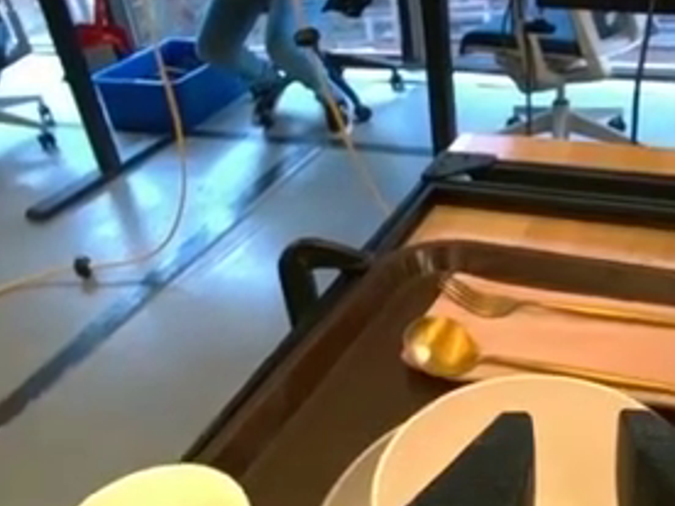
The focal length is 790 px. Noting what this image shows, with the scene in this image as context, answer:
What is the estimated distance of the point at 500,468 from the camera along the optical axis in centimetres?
8.3

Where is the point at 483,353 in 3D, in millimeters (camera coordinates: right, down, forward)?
(105, 72, 555)

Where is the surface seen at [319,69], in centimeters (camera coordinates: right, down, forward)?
(-4.9, -67.4, 305.6)

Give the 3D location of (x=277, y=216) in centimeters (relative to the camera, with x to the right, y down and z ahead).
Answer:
(-17.6, -11.2, 263.1)

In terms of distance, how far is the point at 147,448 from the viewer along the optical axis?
5.837 ft

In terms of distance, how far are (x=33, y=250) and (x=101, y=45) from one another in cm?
149.1

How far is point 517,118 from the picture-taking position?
270.0 centimetres

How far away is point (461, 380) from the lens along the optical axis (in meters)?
0.542

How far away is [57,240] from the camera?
2.681 m

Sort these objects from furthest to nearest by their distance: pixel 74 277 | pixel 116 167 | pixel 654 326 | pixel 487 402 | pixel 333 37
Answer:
pixel 333 37 → pixel 116 167 → pixel 74 277 → pixel 654 326 → pixel 487 402

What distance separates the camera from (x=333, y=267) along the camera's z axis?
0.677 metres

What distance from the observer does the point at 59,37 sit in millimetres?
2865

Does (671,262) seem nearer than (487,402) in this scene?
No

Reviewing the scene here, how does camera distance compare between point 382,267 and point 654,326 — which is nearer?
point 654,326

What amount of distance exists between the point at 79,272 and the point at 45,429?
2.203 feet

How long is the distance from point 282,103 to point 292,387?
3.009 metres

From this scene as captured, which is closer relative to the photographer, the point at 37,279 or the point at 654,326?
the point at 654,326

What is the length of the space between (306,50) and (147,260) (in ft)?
3.409

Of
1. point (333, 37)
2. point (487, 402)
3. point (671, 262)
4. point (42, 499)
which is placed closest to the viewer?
point (487, 402)

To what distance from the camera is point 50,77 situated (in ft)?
12.399

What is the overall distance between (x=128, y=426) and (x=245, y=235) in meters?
0.846

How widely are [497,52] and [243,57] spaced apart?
1212mm

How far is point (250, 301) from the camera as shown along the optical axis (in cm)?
221.1
